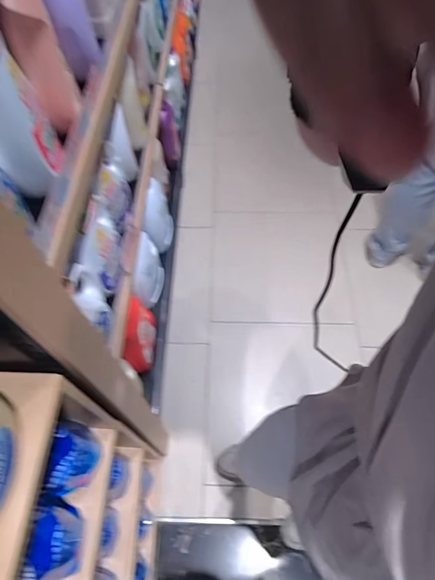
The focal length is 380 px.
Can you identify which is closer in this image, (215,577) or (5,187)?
(5,187)

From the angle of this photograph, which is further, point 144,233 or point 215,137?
point 215,137

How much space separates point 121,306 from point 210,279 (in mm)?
656

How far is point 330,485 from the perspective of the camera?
42.4cm

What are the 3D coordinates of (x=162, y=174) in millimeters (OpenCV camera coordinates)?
(-218, -461, 1503)

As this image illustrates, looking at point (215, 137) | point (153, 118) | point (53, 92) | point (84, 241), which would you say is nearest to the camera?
point (53, 92)

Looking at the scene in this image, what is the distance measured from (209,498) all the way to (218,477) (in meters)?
0.066

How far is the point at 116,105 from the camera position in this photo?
933mm

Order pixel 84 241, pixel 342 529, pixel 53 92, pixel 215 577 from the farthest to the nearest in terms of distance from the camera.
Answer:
pixel 215 577
pixel 84 241
pixel 53 92
pixel 342 529

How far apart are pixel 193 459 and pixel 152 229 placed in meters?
0.812

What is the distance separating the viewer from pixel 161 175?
148.5 cm

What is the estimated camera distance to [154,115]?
1346 mm

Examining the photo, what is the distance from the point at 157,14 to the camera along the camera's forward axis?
1.281 metres

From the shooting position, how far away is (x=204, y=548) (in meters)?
1.109

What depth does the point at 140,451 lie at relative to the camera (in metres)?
0.941

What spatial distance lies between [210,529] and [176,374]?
49.0cm

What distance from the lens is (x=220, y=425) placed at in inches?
51.88

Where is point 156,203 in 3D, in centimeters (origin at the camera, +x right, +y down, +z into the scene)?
(-22.7, -32.1, 139.4)

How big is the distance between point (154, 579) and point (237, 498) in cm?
31.2

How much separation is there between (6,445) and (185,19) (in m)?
2.020

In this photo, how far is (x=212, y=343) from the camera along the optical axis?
1430 mm

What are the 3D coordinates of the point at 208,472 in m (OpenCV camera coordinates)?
(-0.028, 0.588, 1.207)
